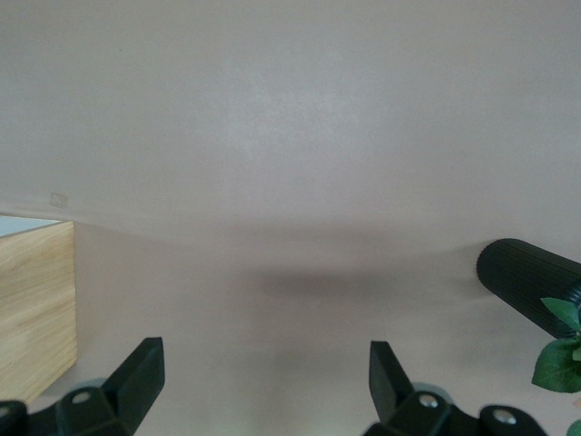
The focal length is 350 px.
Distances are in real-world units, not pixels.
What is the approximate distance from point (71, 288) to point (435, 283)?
1.990 ft

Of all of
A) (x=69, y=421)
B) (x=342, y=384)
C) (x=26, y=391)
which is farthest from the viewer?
(x=342, y=384)

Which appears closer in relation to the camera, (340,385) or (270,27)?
(270,27)

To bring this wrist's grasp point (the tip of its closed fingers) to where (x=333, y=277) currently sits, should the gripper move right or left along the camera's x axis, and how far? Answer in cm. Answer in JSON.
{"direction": "right", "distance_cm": 7.8}

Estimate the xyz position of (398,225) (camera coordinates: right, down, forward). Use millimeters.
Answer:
(169, 10, 563)

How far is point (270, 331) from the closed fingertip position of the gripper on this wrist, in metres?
0.45

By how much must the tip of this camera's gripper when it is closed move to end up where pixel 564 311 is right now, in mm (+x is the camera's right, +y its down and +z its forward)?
(295, 36, 201)

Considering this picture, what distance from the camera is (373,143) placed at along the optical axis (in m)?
0.54

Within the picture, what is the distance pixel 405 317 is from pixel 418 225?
156mm

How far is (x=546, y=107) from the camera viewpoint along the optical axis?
0.53 m

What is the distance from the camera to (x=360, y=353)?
0.60m

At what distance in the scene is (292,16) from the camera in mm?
519

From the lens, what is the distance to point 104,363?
2.011 feet

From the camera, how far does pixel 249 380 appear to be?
611mm

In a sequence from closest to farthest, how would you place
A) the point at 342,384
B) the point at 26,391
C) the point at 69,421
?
the point at 69,421 → the point at 26,391 → the point at 342,384

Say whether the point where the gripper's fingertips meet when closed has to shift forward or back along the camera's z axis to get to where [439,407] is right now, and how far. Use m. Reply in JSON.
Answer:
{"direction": "back", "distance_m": 0.059}

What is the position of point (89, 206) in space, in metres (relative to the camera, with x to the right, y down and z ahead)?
(-0.333, -0.021, 0.572)

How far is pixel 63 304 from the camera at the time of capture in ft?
1.86

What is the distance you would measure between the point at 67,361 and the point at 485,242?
720 millimetres

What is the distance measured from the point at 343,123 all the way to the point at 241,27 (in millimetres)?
210

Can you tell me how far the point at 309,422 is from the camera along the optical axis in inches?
24.44

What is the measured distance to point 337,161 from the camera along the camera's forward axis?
1.804 ft

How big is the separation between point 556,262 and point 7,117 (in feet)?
2.72

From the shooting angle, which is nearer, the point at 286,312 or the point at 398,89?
the point at 398,89

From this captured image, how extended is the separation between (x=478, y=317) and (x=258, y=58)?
0.55m

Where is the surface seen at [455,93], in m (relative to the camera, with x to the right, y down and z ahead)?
(0.247, -0.192, 0.530)

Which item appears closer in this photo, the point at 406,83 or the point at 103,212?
the point at 406,83
